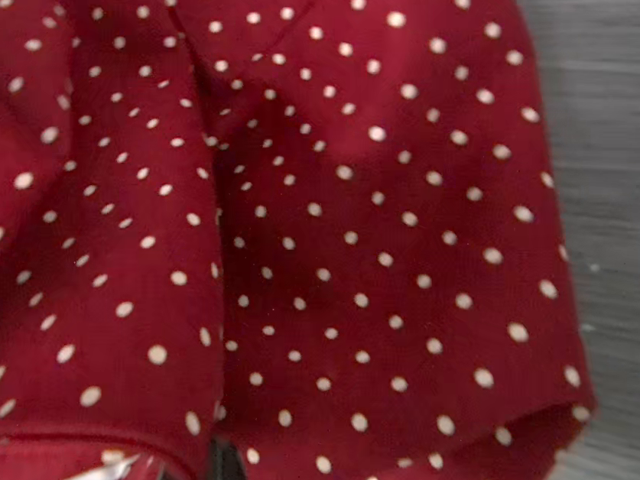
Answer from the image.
Q1. Which of these is closer to the viewer: the point at column 109, row 198 or the point at column 351, row 89?
A1. point at column 109, row 198

Q2. How much farther from the viewer is the point at column 336, row 290 than the point at column 199, row 398 (mm)?
A2. 46

Q3. Depth to the point at column 540, row 28, please. (in mm)
A3. 158

Q4. What's the z-distance of the point at column 393, row 242 from the camera (mm)?
A4. 137

Q5. Are the camera and the point at column 594, row 213 separated by more than 300mm? (yes/no)
A5. no

Q6. What distance separates the point at column 336, row 290 from the point at column 109, row 198 (mm)?
A6. 60

